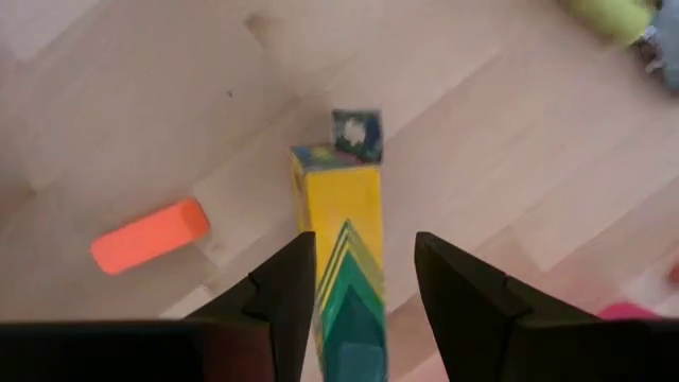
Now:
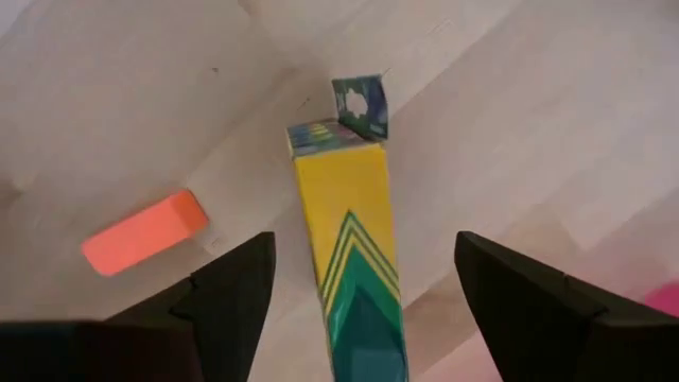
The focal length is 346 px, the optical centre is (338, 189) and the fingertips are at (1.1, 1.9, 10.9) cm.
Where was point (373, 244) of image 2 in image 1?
[365, 250]
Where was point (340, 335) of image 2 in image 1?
[331, 330]
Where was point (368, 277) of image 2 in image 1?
[358, 279]
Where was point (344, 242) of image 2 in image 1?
[340, 247]
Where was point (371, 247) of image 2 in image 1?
[363, 252]
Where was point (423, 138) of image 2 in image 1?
[408, 166]
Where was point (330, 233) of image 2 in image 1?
[330, 239]
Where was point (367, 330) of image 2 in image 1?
[355, 325]
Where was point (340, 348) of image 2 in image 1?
[330, 342]
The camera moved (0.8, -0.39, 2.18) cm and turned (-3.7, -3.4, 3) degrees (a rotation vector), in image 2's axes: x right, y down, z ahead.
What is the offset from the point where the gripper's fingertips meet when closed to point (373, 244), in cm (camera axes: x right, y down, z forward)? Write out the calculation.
Same point in image 1: (365, 250)
Lens distortion: small
Without the rotation = (365, 250) rotated by (3.7, 3.4, -3) degrees = (388, 225)
Shift in y = 225 - 244 = -19 px
Pixels from centre = 225 - 189 = 36 px
Depth = (focal length * move down - pixels from centre * move ahead) / shift = (346 * (-0.39) - 36 * 2.18) / (-19) = (-134.94 - 78.48) / (-19) = -213.42 / (-19) = 11.2 cm
Right of the camera = (x - centre x) * depth / focal length = (373 - 338) * 11.2 / 346 = 1.1 cm
Down from the camera = (y - centre y) * depth / focal length = (244 - 189) * 11.2 / 346 = 1.8 cm
Offset = (right, down, depth) - fingertips = (1.1, 1.8, 11.2) - (1.1, 1.9, 10.9) = (0.0, -0.1, 0.3) cm
Between the fingers? yes
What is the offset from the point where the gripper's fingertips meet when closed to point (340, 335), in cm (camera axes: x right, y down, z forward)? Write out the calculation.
Same point in image 1: (331, 330)
Lens distortion: small
Without the rotation = (331, 330) rotated by (3.7, 3.4, -3) degrees = (358, 304)
Shift in y = 304 - 335 = -31 px
Pixels from centre = 304 - 189 = 115 px
Depth = (focal length * move down - pixels from centre * move ahead) / shift = (346 * (-0.39) - 115 * 2.18) / (-31) = (-134.94 - 250.7) / (-31) = -385.64 / (-31) = 12.4 cm
Right of the camera = (x - centre x) * depth / focal length = (340 - 338) * 12.4 / 346 = 0.1 cm
Down from the camera = (y - centre y) * depth / focal length = (335 - 189) * 12.4 / 346 = 5.2 cm
Offset = (right, down, depth) - fingertips = (0.1, 5.2, 12.4) - (1.1, 1.9, 10.9) = (-1.0, 3.3, 1.5) cm
Between the fingers? no
